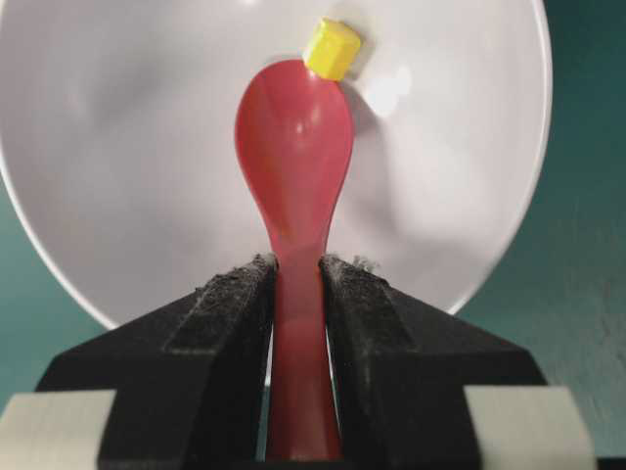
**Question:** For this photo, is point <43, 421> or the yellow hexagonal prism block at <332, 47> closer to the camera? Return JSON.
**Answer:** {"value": "point <43, 421>"}

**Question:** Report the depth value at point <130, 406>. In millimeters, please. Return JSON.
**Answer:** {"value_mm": 76}

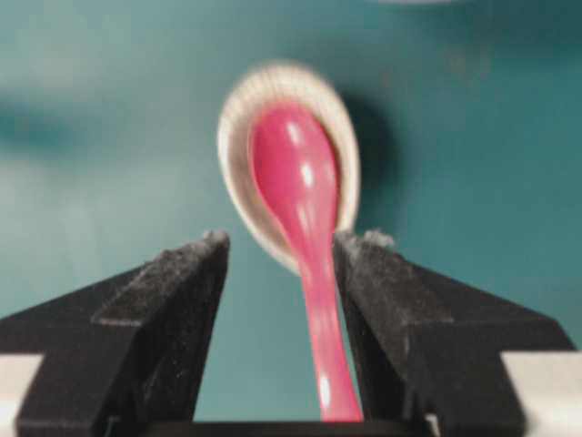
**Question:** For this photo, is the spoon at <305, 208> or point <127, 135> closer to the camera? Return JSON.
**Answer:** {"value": "spoon at <305, 208>"}

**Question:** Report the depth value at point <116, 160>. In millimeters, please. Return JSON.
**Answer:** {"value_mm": 317}

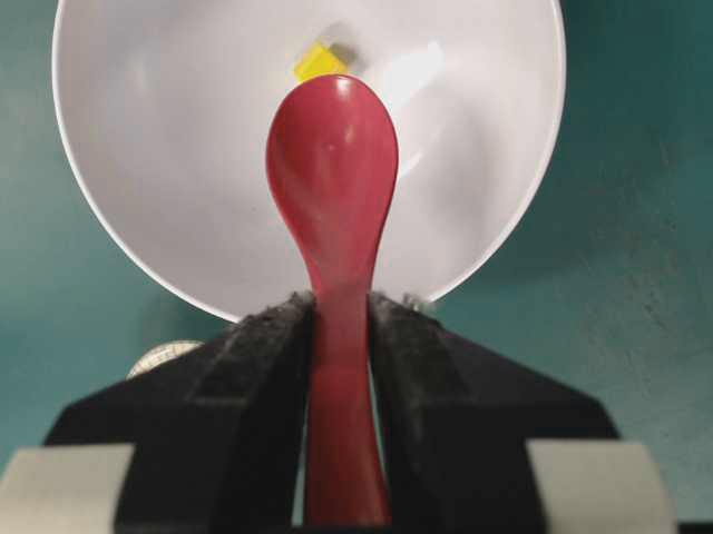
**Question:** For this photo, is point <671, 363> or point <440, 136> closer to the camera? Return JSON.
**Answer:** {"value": "point <440, 136>"}

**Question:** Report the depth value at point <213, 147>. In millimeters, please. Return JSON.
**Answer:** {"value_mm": 247}

